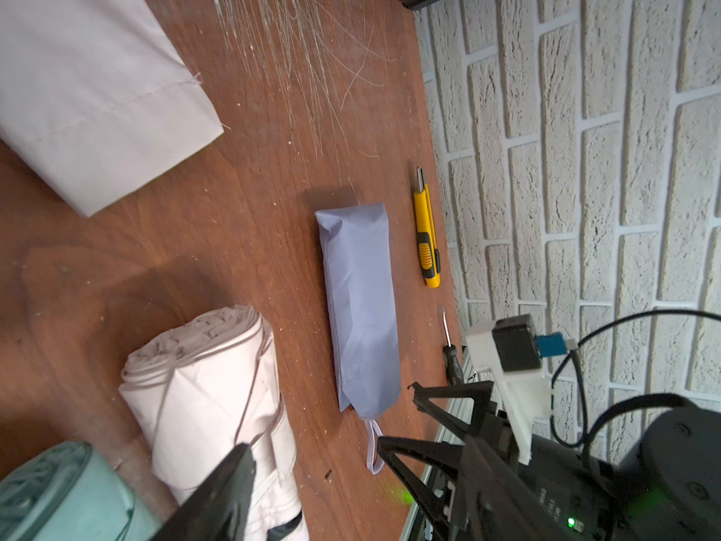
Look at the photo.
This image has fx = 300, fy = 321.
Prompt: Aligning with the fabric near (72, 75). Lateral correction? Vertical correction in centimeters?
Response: Left 10.2 centimeters and up 10.0 centimeters

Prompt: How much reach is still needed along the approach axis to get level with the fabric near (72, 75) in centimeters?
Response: 6.3 centimeters

